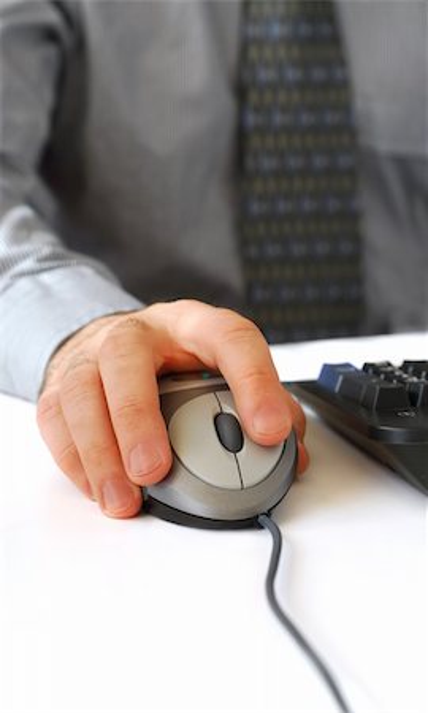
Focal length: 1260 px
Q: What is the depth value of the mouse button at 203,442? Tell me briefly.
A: Somewhere near 50.9 centimetres.
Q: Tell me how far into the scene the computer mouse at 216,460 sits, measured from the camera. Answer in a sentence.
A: The camera is 50.2 centimetres from the computer mouse at 216,460.
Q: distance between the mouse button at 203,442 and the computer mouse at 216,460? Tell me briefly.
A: Roughly 1.1 centimetres in a straight line.
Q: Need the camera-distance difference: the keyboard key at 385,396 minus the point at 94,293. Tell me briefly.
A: Estimated -13.3 centimetres.
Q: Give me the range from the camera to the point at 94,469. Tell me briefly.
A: 51.3 centimetres, roughly.
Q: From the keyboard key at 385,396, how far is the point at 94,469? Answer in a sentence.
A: I'd say 13.4 centimetres.
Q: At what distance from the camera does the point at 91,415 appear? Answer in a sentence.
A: The depth is 52.7 centimetres.
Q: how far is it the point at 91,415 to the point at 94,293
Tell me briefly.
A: About 17.2 centimetres.
